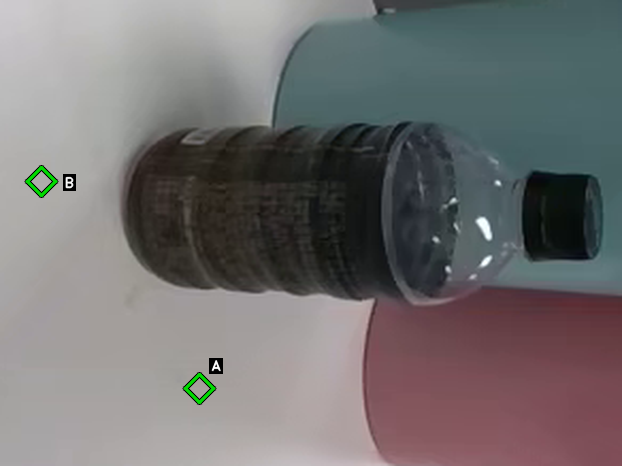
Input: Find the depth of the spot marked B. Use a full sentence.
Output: The camera sees the spot marked B at a depth of 30.7 centimeters.
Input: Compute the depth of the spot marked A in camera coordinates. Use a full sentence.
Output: The camera sees the spot marked A at a depth of 39.1 centimeters.
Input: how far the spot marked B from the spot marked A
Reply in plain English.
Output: Straight-line distance, the spot marked B to the spot marked A: 13.1 centimeters.
